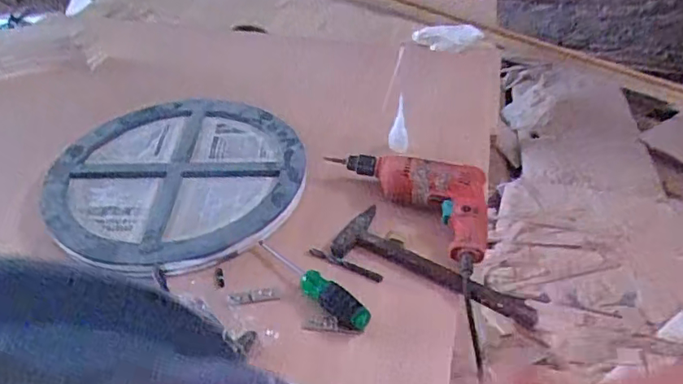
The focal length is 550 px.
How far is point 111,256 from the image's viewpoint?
760mm

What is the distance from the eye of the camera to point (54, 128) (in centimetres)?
129.6

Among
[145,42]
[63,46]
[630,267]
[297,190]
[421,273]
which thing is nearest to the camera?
[421,273]

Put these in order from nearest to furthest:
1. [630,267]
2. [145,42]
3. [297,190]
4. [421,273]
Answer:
1. [421,273]
2. [297,190]
3. [145,42]
4. [630,267]

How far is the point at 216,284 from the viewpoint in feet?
2.424

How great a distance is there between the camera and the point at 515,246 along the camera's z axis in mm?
1903

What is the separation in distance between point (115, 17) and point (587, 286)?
5.280ft

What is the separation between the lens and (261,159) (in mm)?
920

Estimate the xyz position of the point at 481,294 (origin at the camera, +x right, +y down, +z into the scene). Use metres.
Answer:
(0.183, 0.134, 0.721)

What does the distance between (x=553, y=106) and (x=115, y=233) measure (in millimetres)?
2132

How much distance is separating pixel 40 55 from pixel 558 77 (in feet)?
6.933

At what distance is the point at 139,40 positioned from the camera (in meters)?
1.547

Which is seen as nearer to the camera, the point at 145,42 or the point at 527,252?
the point at 145,42

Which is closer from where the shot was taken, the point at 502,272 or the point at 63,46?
the point at 63,46

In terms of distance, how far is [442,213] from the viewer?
78.0cm

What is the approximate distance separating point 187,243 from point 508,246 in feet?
4.548

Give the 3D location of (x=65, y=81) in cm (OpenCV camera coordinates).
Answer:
(-63.2, -25.2, 126.7)

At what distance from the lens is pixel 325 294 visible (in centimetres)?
70.0

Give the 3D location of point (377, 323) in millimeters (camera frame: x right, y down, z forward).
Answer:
(47, 170, 717)

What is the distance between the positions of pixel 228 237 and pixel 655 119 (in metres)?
2.189

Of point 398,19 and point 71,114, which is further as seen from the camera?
point 398,19

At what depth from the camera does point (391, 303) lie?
729 mm

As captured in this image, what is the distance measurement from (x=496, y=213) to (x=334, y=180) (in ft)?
4.257
